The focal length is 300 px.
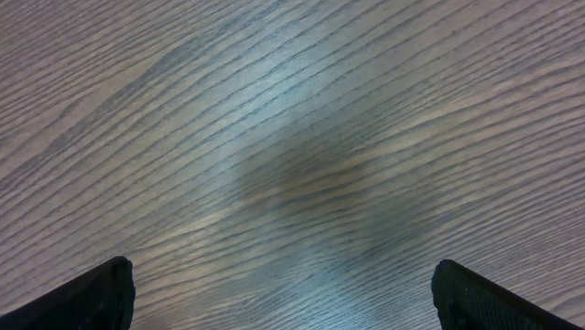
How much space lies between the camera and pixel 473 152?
213 mm

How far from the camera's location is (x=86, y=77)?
0.217 metres

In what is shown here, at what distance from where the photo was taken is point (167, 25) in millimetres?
210

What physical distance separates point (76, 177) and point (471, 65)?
0.300 metres

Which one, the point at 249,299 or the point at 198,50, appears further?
the point at 249,299

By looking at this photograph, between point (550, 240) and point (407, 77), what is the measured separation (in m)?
0.159

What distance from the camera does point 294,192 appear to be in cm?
22.1

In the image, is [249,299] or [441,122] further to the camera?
[249,299]

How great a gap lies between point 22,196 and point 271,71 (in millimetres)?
216

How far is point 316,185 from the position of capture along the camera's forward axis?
0.220 metres

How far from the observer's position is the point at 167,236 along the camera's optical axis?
0.749ft

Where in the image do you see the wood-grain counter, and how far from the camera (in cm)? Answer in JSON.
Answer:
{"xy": [302, 91], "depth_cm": 21.2}

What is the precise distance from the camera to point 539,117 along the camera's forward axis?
0.208 metres

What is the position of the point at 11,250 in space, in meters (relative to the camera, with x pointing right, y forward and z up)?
(-0.224, 0.235, -0.068)

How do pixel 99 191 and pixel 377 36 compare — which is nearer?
pixel 377 36

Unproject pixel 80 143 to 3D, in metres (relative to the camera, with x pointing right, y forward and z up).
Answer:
(-0.160, 0.222, 0.016)

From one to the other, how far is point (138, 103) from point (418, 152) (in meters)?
0.206

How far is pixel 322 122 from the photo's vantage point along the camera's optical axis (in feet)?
0.703
